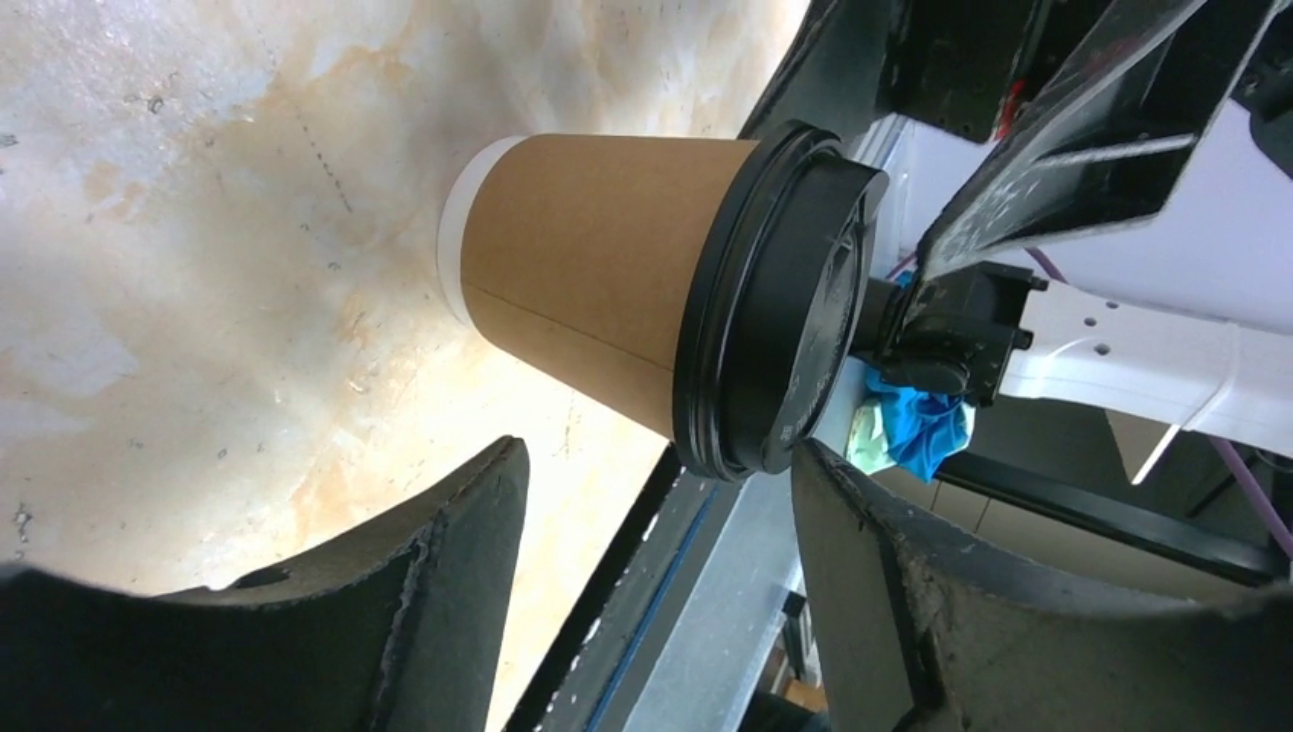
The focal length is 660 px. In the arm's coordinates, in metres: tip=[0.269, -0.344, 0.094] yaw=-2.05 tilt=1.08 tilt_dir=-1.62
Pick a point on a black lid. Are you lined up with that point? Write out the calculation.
Black lid: pixel (773, 298)
Spot straight below the gripper: (657, 451)
Error right in the image ≈ 0.009 m
Error up in the image ≈ 0.039 m
Image right, in the arm's axes = (cos(yaw), sin(yaw)) = (cos(-2.05), sin(-2.05)) = (-0.461, -0.887)
Image up, in the arm's axes = (-sin(yaw), cos(yaw)) = (0.887, -0.461)
Move = error right · image right + error up · image up = 0.009 · (-0.461, -0.887) + 0.039 · (0.887, -0.461) = (0.030, -0.026) m
Target = tip + move = (0.269, -0.344) + (0.030, -0.026) = (0.299, -0.370) m
Distance to move = √(0.030² + (-0.026)²) = 0.040 m
Lined up (within 0.02 m)? 0.040 ≥ 0.02, so no
